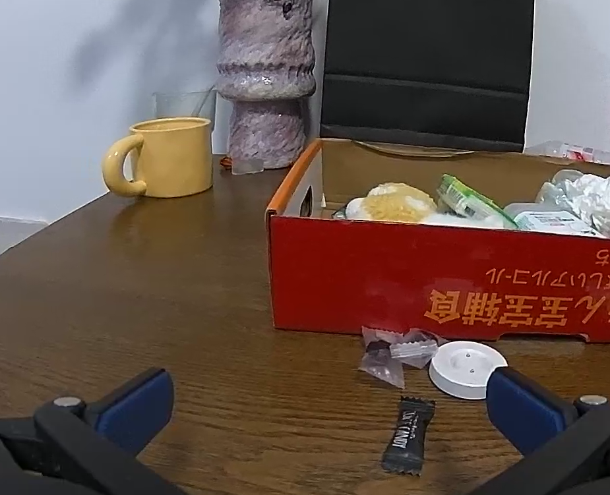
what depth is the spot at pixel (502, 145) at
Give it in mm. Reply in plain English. Measured from the camera, the spot at pixel (502, 145) is 567 mm away.
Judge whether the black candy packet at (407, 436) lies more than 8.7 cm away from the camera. Yes
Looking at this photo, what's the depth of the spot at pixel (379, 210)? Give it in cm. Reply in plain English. The camera is separated from the spot at pixel (379, 210) by 31.2 cm.
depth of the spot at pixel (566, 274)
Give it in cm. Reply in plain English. The camera sees the spot at pixel (566, 274) at a depth of 24.7 cm.
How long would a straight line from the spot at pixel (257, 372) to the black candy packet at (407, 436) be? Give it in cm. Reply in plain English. distance from the spot at pixel (257, 372) to the black candy packet at (407, 436) is roughly 8.9 cm
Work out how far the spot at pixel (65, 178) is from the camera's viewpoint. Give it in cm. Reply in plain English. The spot at pixel (65, 178) is at a depth of 87.3 cm.
